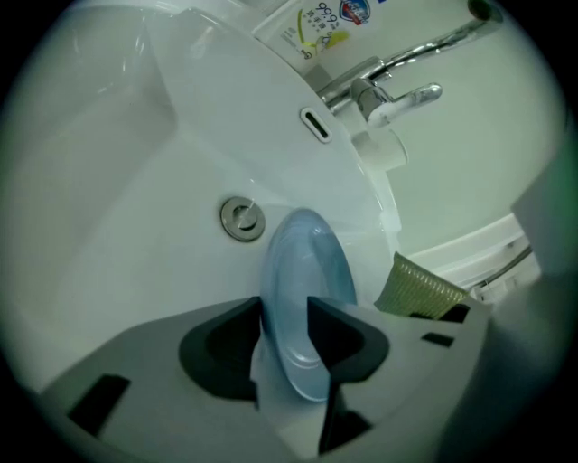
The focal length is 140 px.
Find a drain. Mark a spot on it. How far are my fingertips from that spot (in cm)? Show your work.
Where the fingertips would meet: at (296, 294), depth: about 11.0 cm
Drain: at (241, 216), depth: about 17.2 cm
Forward = object depth - fingertip depth = 17.2 - 11.0 = 6.2 cm
Right of the fingertips: about -6.8 cm
Down from the fingertips: about -7.3 cm
Total distance = sqrt(forward^2 + right^2 + down^2) = sqrt(6.2^2 + (-6.8)^2 + (-7.3)^2) = 11.7 cm
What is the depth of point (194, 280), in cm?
12.0
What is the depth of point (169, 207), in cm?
11.5
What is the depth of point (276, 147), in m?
0.164
